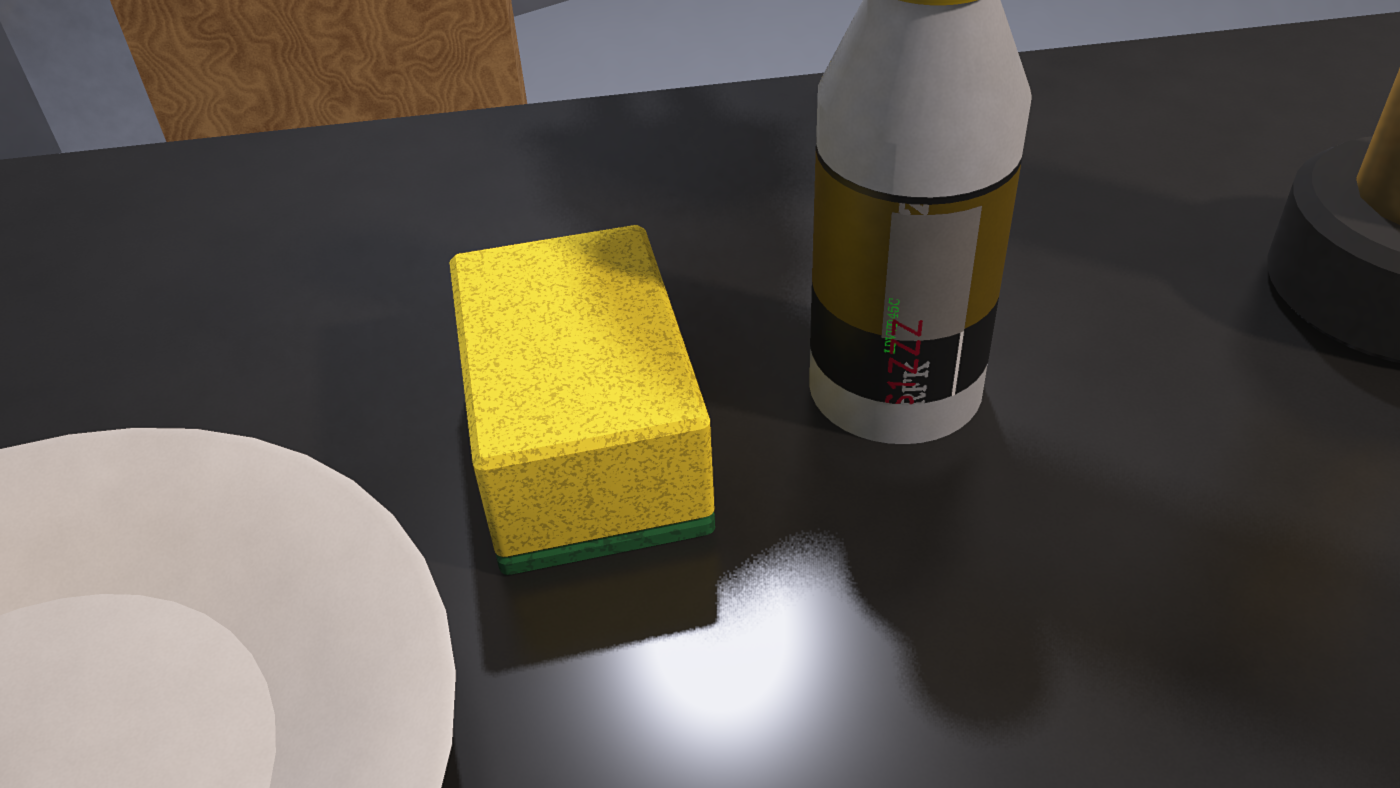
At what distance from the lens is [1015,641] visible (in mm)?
271

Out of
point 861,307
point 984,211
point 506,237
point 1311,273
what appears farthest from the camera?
point 506,237

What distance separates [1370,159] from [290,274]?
1.093 ft

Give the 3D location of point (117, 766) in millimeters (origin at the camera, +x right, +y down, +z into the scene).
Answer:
(-126, 80, 253)

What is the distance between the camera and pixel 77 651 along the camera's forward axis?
10.84 inches

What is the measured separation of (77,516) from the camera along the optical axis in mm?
296

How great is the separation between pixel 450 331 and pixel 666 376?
0.108m

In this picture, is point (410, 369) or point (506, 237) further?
point (506, 237)

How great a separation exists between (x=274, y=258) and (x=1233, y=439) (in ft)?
1.002

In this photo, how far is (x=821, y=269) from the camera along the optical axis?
0.300 m

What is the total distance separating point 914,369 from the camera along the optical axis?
30.1 centimetres

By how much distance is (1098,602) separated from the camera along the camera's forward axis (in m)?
0.278

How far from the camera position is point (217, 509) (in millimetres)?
294

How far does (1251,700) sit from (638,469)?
5.75 inches

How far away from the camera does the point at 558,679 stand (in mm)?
269

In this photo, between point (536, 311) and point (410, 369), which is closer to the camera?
point (536, 311)

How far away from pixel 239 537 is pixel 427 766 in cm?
9.2

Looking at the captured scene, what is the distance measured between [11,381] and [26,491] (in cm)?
7.4

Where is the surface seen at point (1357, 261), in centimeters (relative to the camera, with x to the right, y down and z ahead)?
(18.1, -3.7, 32.3)

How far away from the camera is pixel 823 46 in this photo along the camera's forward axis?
2.361 meters

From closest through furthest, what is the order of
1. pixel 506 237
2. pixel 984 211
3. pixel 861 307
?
pixel 984 211
pixel 861 307
pixel 506 237

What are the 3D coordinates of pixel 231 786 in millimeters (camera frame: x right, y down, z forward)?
(-99, 83, 248)
